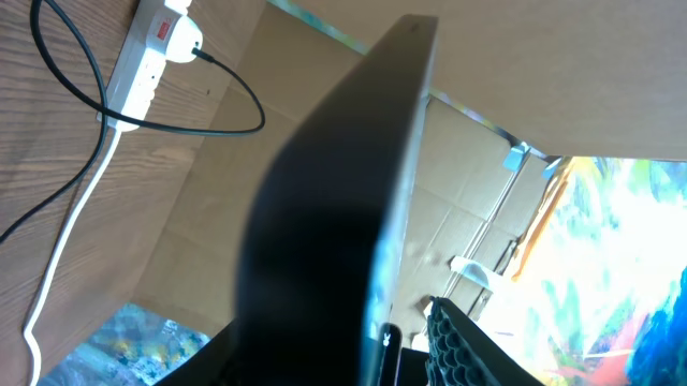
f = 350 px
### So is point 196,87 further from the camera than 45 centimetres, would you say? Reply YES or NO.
YES

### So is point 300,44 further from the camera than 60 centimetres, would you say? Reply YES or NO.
YES

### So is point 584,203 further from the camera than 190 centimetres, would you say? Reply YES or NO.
NO

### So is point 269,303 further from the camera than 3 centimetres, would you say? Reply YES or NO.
YES

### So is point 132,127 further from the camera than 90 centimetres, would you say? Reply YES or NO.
NO

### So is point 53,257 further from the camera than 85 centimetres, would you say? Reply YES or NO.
NO

